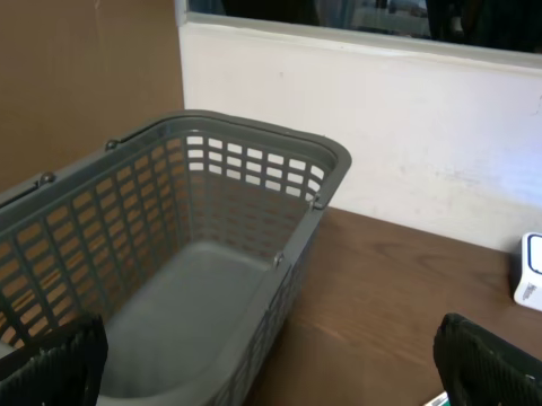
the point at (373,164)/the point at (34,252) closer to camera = the point at (34,252)
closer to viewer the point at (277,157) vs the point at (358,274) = the point at (277,157)
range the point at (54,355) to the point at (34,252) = 0.389m
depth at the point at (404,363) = 0.545m
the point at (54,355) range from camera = 0.074m
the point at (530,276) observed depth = 0.622m
